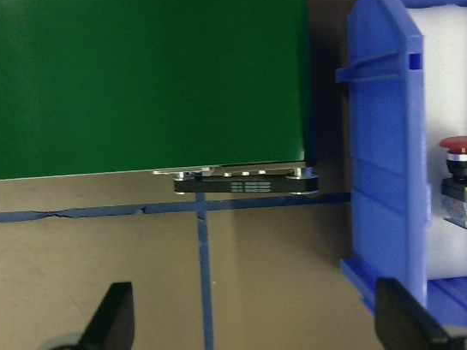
Input: gripper has to go left to reach the red button at 464,179? Yes or no?
Output: no
Input: How far is the red button at 464,179 in front of your fingers, counting only the direction they point (centimeters)? Just the number.
Output: 19.2
Input: Vertically, in the gripper's view, how far is the red button at 464,179 from the jaws' center line (centimeters)?
Output: 1.0 up
